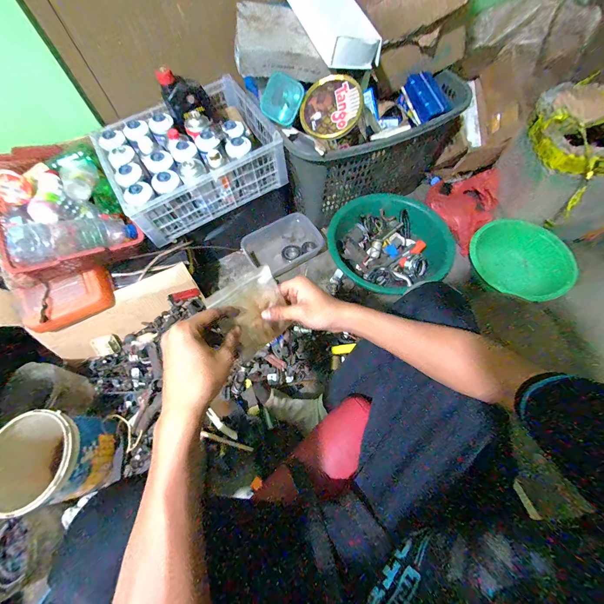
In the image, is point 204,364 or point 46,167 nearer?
point 204,364

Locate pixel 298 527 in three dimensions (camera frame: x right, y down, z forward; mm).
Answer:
(-4, 309, 380)

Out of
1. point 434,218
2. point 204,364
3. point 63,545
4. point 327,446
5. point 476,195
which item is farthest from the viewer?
point 476,195

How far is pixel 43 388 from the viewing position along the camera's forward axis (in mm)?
708

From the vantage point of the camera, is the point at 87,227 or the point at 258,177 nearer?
the point at 87,227

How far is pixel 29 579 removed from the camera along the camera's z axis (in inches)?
21.42

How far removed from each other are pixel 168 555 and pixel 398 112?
1.052 m

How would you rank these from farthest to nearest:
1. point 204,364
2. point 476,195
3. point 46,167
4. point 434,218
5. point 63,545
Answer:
point 476,195, point 434,218, point 46,167, point 63,545, point 204,364

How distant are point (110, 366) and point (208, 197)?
21.43 inches

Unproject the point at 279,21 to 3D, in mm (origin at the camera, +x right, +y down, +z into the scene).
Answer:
(-55, -678, 673)

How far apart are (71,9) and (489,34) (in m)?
1.262

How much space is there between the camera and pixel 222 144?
2.341 ft

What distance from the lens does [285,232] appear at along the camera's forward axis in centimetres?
97.9

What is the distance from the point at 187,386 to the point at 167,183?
0.561 m

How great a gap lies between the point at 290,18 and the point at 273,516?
1.041 meters

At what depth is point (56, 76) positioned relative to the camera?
2.131 ft

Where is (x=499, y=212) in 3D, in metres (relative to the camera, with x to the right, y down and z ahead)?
(0.669, -0.304, 0.942)

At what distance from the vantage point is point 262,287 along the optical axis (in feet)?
1.278

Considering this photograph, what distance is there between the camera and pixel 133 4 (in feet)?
2.119

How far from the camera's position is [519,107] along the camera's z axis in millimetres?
931

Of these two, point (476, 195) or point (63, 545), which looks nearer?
point (63, 545)

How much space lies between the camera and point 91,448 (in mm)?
624

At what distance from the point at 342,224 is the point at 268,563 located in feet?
2.665
